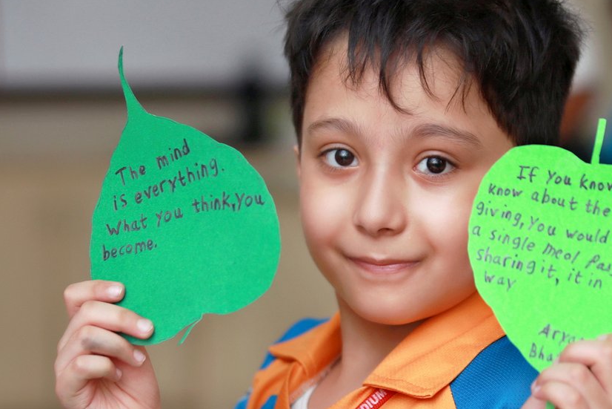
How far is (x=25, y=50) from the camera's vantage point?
3787 millimetres

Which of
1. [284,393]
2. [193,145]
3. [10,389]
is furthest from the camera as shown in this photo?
[10,389]

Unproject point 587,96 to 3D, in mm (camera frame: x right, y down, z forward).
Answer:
(719, -277, 2499)

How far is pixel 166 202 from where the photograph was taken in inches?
30.0

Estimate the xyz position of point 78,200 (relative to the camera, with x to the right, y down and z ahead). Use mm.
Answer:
(-774, -10, 3431)

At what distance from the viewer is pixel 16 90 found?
12.4 feet

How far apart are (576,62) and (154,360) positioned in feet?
8.65

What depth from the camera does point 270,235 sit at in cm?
75

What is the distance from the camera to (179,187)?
2.48ft

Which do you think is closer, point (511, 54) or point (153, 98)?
point (511, 54)

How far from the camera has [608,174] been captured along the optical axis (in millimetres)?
662

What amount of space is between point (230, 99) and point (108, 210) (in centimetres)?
318

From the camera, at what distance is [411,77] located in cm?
79

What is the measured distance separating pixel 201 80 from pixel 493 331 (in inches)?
126

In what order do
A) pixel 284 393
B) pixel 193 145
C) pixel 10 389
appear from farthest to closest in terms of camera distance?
pixel 10 389, pixel 284 393, pixel 193 145

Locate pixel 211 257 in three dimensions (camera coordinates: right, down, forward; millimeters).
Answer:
(-71, 41, 751)

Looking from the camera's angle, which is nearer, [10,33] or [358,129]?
[358,129]

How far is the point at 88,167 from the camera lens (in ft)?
11.6

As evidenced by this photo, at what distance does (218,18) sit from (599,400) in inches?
135

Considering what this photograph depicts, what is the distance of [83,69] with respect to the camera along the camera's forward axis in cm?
382

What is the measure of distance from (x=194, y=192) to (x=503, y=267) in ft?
0.78

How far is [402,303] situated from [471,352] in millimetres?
69

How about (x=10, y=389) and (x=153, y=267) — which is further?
(x=10, y=389)
